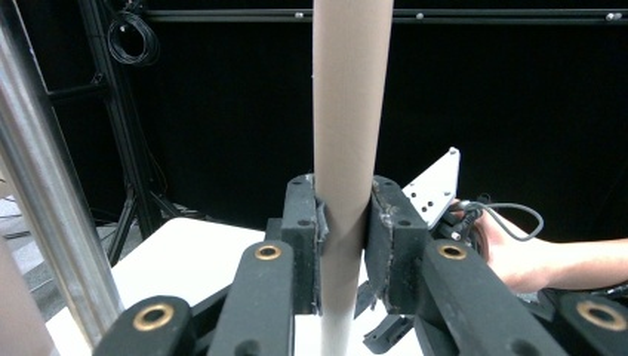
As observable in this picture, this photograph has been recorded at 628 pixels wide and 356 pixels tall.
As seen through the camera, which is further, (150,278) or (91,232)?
(150,278)

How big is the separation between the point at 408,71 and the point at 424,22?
0.498 ft

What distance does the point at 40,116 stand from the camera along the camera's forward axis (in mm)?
99

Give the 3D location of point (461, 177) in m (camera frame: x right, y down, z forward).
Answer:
(0.536, -0.004, 1.166)

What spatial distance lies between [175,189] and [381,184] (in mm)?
1555

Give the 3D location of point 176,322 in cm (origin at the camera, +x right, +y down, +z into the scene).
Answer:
(-2.3, 2.4, 5.3)

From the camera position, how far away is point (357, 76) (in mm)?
72

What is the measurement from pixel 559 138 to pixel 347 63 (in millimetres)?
1255

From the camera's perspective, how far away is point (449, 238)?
26.9 cm

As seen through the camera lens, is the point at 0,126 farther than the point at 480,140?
No

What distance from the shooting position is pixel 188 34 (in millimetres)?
1172

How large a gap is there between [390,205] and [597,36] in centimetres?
119.9

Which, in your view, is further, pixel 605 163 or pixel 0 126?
pixel 605 163

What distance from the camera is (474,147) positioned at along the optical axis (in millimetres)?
1112

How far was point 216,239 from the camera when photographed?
578 millimetres

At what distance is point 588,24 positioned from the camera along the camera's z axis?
87.8cm

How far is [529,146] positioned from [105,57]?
1519 millimetres

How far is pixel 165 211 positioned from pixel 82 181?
13.57 inches

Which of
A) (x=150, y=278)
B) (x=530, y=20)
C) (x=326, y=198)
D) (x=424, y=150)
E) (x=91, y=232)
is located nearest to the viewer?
(x=326, y=198)

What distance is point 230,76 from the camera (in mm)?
1203

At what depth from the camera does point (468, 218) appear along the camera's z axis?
26.5 centimetres

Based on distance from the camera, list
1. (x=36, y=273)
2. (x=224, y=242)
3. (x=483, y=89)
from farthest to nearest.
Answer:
(x=36, y=273)
(x=483, y=89)
(x=224, y=242)

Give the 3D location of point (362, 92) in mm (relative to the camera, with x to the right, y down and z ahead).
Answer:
(11, -20, 74)
